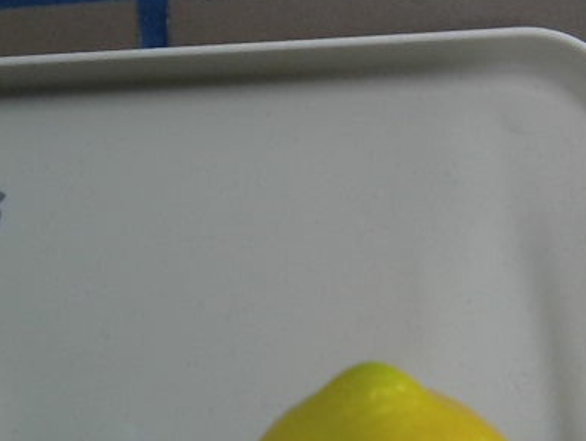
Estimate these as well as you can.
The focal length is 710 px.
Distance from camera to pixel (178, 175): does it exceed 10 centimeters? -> yes
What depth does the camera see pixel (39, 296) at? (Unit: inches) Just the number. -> 8.6
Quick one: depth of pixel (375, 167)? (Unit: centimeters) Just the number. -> 21.5
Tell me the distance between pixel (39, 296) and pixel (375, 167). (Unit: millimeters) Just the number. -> 109
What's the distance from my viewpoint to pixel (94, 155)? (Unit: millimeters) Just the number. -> 219
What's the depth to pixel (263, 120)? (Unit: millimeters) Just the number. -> 216
